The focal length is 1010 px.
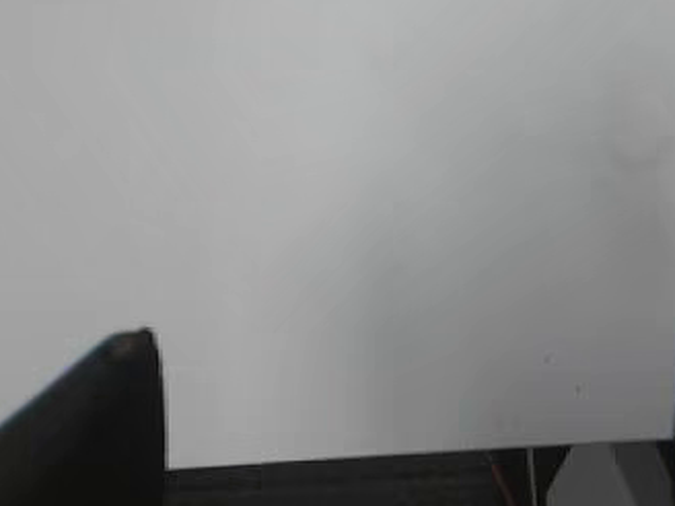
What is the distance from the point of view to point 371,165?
29.7cm

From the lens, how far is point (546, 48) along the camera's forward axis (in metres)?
0.287

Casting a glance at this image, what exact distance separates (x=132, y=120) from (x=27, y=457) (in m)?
0.223

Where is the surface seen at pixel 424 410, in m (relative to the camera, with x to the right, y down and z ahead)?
(0.026, 0.045, 0.299)

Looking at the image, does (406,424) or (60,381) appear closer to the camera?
(60,381)

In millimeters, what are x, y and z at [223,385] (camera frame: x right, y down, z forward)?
(-33, 39, 307)

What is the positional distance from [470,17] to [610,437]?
0.417 feet

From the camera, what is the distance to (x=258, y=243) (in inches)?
11.96

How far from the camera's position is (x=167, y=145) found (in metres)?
0.305

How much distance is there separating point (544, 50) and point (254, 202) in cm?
9.7

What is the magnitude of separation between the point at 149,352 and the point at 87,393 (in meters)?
0.013

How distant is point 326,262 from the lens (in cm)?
30.1

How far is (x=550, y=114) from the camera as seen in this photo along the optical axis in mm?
288

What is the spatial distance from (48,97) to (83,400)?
0.223 meters

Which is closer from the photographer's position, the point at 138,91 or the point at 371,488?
the point at 138,91

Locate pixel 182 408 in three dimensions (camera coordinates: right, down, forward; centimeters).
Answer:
(-4.5, 4.5, 30.9)

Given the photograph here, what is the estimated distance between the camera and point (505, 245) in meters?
0.293

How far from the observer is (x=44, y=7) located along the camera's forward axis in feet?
1.004

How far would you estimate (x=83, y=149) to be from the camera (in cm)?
30.8

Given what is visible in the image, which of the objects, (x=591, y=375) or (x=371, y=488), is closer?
(x=591, y=375)

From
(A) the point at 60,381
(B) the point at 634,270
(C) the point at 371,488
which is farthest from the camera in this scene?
(C) the point at 371,488

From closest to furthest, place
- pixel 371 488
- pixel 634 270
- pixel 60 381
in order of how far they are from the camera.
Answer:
pixel 60 381
pixel 634 270
pixel 371 488

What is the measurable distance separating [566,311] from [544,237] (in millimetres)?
22
